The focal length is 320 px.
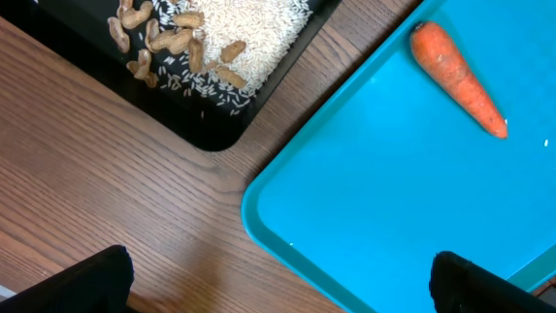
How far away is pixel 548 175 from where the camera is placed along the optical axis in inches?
11.78

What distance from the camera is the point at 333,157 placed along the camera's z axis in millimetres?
295

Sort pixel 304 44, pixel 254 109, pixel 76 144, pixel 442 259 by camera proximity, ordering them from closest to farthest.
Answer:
pixel 442 259 < pixel 304 44 < pixel 254 109 < pixel 76 144

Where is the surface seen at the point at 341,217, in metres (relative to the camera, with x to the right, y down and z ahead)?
(0.063, 0.061, 0.317)

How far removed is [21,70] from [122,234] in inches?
6.95

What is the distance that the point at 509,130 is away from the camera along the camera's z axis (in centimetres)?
28.4

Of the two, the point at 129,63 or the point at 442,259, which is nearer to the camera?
the point at 442,259

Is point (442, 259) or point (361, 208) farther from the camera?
point (361, 208)

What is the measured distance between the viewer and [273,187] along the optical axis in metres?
0.306

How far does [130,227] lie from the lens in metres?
0.324

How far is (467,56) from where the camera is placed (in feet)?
0.863

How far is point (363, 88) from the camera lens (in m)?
0.273

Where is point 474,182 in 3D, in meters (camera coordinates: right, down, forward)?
(0.192, 0.026, 0.302)

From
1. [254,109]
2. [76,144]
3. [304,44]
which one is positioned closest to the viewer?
[304,44]

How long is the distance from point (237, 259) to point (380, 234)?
152 millimetres

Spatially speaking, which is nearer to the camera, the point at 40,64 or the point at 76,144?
the point at 40,64

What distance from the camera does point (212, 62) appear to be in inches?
10.39

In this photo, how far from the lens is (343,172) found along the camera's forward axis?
30.0cm

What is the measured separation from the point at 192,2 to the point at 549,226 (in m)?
0.404

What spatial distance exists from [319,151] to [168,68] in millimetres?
152

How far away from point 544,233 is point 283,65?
31.9 cm

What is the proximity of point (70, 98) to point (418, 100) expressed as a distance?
309 millimetres

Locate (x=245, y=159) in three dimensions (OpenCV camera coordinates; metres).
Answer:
(-0.030, 0.003, 0.299)
